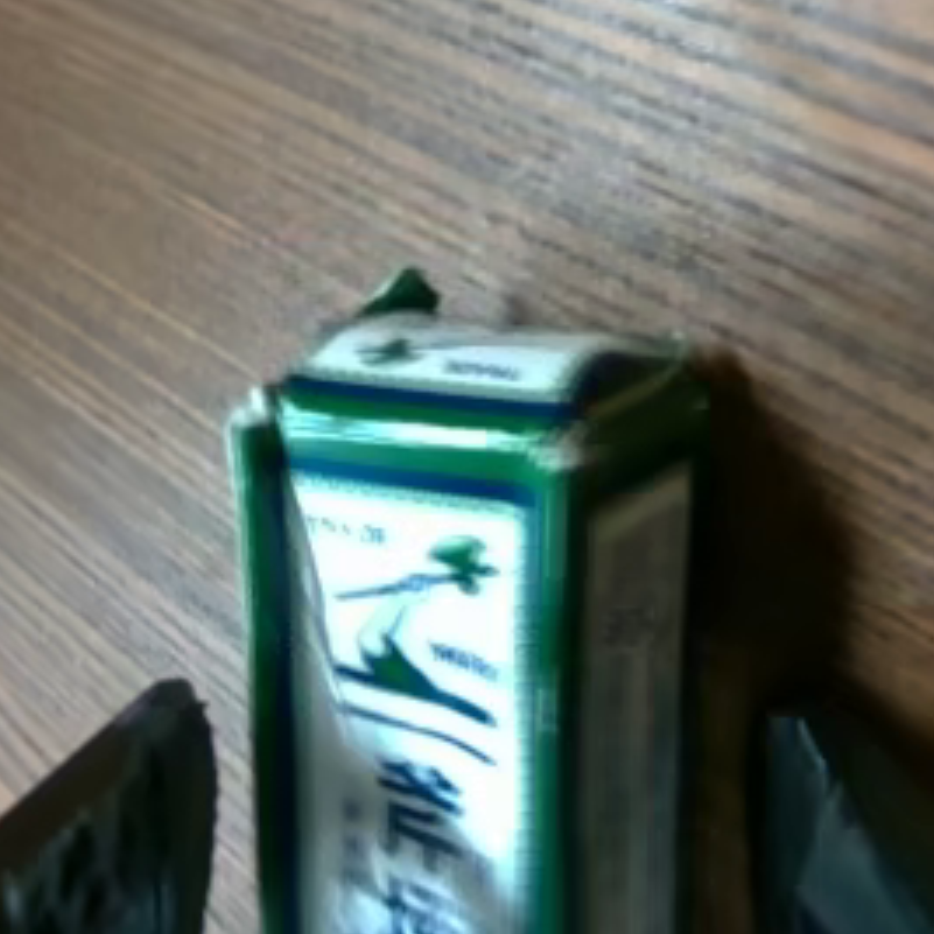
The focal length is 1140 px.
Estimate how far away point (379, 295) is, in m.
0.11
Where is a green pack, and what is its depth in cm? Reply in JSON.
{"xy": [467, 456], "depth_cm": 8.0}
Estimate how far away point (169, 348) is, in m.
0.14
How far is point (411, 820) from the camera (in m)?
0.09
